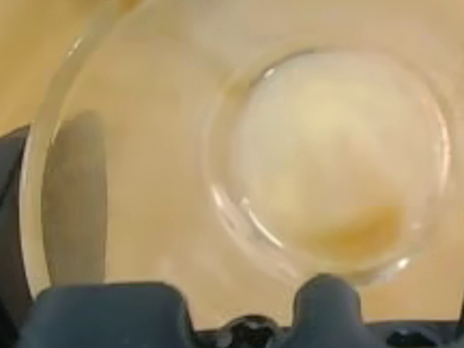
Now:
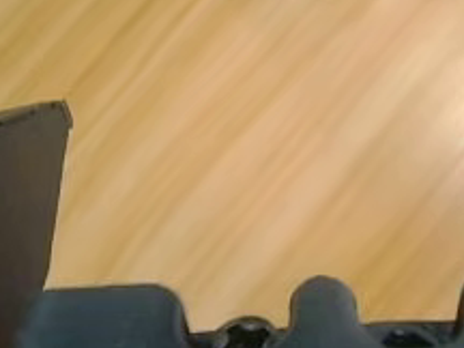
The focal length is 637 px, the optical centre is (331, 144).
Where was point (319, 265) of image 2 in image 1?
out of view
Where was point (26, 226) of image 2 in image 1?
on the gripper
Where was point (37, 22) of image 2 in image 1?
out of view
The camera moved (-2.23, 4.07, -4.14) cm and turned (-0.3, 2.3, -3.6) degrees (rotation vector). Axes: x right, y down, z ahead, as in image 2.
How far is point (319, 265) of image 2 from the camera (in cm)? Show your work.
Same point in image 1: out of view, so can't triangulate
Depth by eye ≈ 24.9 cm
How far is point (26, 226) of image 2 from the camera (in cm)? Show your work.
Same point in image 1: it moves with the camera, so can't triangulate
Depth by eye ≈ 10.0 cm
